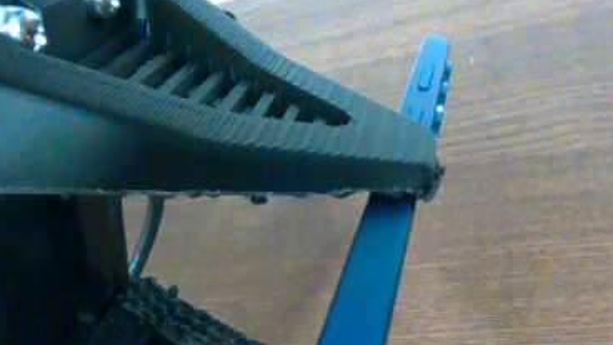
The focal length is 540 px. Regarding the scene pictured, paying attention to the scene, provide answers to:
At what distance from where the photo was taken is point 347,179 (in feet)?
0.28

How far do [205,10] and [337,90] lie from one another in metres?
0.03

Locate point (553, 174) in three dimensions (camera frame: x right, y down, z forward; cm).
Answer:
(12.3, 0.1, 26.2)

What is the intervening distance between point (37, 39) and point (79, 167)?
2.1 cm

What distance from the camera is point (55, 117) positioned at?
69 millimetres

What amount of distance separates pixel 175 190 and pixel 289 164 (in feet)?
0.06

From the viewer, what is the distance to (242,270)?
0.31 m

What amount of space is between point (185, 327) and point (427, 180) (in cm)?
9.4

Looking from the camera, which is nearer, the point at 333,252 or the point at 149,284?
the point at 149,284

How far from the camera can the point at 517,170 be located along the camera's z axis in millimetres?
273

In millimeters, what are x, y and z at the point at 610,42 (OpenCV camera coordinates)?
(175, -75, 305)

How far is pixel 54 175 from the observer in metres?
0.07

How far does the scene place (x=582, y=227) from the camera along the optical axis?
237 mm

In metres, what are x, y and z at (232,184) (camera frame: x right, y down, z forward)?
(-0.011, 0.002, 0.079)

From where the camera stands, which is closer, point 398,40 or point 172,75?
point 172,75

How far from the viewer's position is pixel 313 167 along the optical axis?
0.08 meters

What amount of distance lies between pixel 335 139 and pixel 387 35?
334mm

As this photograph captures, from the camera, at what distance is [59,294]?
0.455ft

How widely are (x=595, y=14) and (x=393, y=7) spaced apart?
0.486 feet

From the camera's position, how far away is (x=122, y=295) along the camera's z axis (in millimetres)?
161

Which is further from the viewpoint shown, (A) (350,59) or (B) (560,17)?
(A) (350,59)

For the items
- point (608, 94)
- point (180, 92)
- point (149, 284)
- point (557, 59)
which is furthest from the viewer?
point (557, 59)

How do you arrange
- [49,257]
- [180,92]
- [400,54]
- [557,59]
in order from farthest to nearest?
[400,54]
[557,59]
[49,257]
[180,92]
